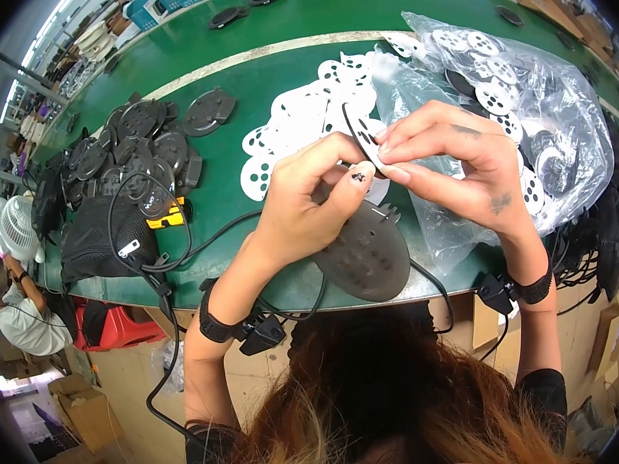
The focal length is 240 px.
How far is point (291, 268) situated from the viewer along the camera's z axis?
278mm

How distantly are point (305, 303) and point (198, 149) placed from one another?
268 millimetres

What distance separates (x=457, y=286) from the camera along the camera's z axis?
0.793 ft

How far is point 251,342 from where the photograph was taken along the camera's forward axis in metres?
0.259

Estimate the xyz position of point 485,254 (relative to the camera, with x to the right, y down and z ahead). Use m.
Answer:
(0.220, 0.027, 0.237)

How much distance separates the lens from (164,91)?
35.3cm

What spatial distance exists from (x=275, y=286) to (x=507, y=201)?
0.822 feet

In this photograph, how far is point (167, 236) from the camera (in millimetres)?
318

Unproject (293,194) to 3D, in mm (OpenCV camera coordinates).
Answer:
(-10, -23, 147)

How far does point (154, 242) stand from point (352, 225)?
0.978 ft

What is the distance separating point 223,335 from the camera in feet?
0.734

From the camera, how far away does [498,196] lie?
0.363 feet

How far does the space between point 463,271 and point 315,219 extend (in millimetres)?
213

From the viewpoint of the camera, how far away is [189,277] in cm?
30.0

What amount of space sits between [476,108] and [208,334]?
457mm

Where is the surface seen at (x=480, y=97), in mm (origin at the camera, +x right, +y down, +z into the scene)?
(248, -198, 236)

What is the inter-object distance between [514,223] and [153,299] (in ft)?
1.455

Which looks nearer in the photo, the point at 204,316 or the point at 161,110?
the point at 204,316

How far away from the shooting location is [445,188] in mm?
123
